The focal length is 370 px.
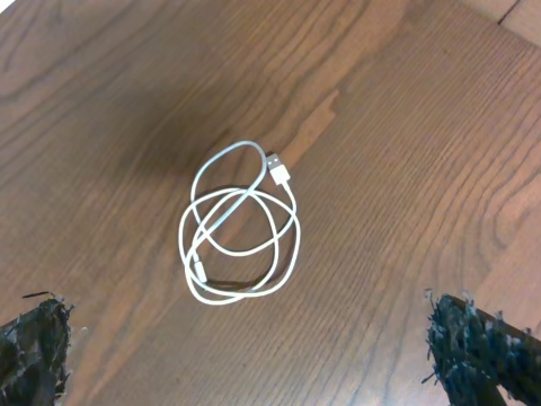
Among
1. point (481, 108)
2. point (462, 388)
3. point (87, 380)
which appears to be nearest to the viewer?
point (462, 388)

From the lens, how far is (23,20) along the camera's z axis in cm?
36.5

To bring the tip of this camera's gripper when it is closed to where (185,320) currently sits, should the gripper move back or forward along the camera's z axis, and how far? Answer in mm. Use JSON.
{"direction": "forward", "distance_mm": 200}

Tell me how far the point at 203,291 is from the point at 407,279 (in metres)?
0.167

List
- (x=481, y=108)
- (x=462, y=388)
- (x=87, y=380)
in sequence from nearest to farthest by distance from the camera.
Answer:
(x=462, y=388)
(x=87, y=380)
(x=481, y=108)

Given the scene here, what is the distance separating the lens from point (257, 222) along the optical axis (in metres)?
0.315

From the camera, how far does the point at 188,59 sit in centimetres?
35.5

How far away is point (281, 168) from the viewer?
0.312m

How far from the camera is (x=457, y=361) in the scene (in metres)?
0.083

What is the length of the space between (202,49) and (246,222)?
182mm

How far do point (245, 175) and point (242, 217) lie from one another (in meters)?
0.038

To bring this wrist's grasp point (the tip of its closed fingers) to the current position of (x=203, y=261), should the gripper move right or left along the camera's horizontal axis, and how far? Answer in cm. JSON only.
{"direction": "left", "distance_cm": 4.9}

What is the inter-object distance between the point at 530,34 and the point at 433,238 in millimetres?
226

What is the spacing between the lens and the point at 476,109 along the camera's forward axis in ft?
1.138

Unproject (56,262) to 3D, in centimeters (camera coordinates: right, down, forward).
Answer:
(-18.6, 5.2, 30.4)

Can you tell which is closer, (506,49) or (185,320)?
(185,320)

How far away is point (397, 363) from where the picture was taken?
0.292 meters

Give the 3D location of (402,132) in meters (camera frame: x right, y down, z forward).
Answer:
(0.118, -0.064, 0.340)

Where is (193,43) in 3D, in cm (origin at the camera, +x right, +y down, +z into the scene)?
(-7.8, -16.0, 36.0)

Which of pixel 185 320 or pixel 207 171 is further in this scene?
pixel 207 171

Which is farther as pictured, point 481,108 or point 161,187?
point 481,108

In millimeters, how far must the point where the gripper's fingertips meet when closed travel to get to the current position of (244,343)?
212

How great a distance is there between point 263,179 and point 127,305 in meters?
0.156

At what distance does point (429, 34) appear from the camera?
0.367 metres

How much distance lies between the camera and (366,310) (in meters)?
0.301

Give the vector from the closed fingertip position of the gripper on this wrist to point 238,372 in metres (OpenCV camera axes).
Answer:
(-0.018, 0.099, 0.192)

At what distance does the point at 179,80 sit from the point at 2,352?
317 millimetres
